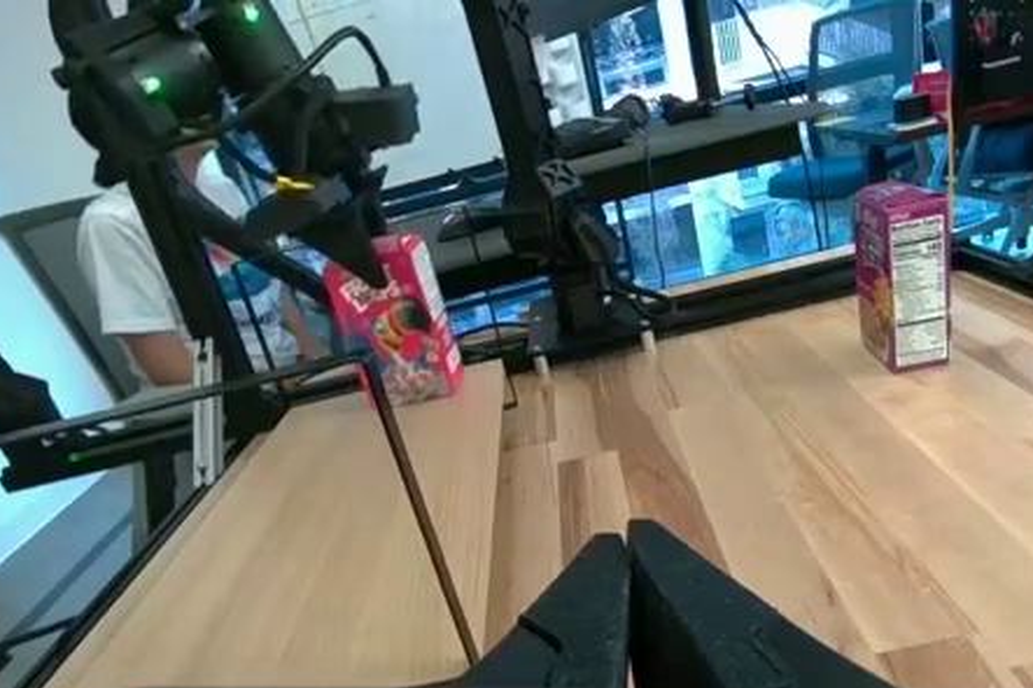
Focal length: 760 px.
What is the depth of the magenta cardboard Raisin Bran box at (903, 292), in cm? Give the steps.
Actual span ~ 13.3 cm
Endpoints: (900, 182), (906, 369)
Span in pixels = sqrt((906 - 900)**2 + (369 - 182)**2) = 187 px
Distance = focal length * actual span / span in pixels = 760 * 13.3 / 187 = 54.1 cm
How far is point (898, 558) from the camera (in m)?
0.370
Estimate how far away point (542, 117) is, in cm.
68.5
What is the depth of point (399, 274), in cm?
57.0
